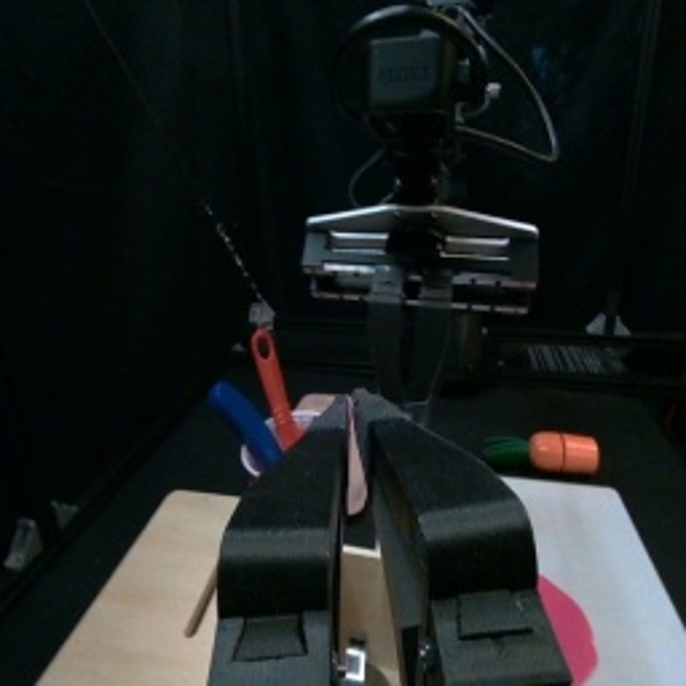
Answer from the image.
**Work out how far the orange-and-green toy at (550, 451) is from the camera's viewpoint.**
About 54.4 cm

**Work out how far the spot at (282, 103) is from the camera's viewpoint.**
About 93.3 cm

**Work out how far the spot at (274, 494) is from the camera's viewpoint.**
About 8.4 cm

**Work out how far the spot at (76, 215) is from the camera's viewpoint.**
About 56.1 cm

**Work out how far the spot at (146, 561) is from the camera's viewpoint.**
About 30.2 cm

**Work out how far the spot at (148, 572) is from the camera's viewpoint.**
About 29.4 cm

